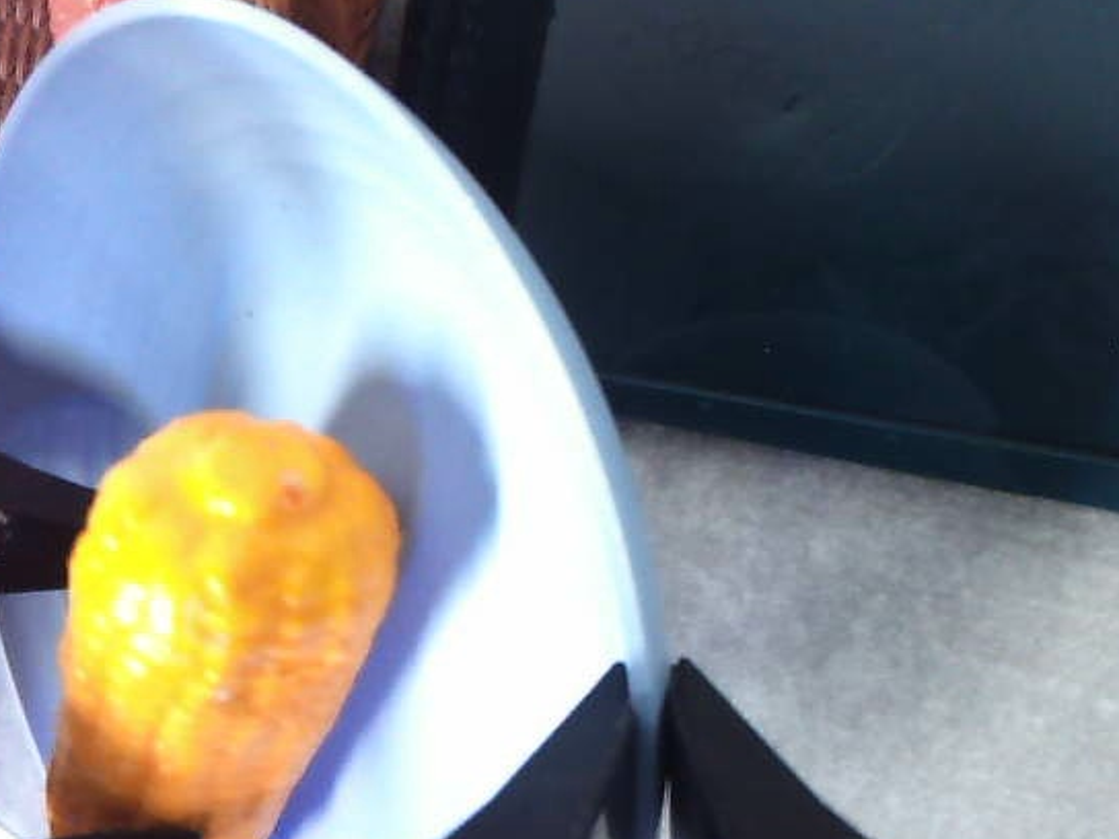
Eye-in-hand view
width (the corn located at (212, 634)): 47 mm
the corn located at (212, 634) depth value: 142 mm
